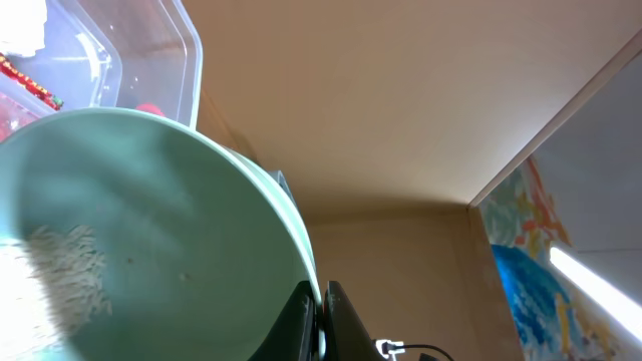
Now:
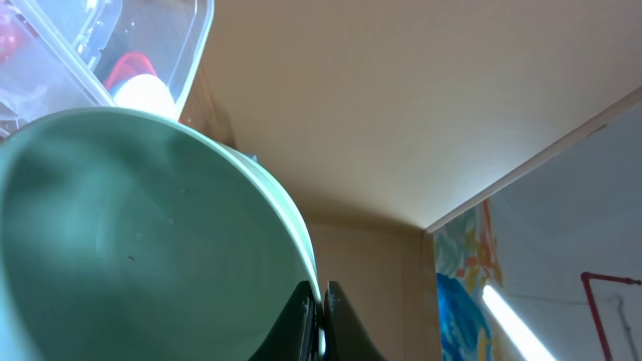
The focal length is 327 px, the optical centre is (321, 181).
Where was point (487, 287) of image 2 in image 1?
[552, 249]
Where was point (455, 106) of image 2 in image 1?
[468, 73]
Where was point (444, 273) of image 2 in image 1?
[503, 243]
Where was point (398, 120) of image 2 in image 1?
[412, 102]
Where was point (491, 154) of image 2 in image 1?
[519, 112]
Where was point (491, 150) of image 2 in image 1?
[518, 108]
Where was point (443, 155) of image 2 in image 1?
[469, 125]
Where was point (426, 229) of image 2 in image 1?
[470, 203]
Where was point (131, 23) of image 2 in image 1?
[135, 79]
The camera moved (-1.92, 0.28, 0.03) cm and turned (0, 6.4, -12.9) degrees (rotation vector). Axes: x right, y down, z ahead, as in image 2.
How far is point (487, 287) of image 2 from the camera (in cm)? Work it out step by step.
Same point in image 1: (552, 249)
Lens distortion: small
Corrected for the turn = (552, 249) rotated by (0, -6.4, 12.9) degrees = (482, 287)
Disparity in x = 482 - 487 = -5 px, too small to triangulate
Estimated depth ≈ 164.7 cm
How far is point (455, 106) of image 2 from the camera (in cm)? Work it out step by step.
Same point in image 1: (468, 73)
Lens distortion: small
Corrected for the turn = (468, 73) rotated by (0, -6.4, 12.9) degrees = (445, 108)
Disparity in x = 445 - 455 = -10 px
Pixels from centre = 445 - 321 = 124 px
Depth = (focal length × move right - pixels from centre × move ahead) / disparity = (327 × (-1.92) - 124 × 0.03) / (-10) = (-627.84 - 3.72) / (-10) = -631.56 / (-10) = 63.2 cm
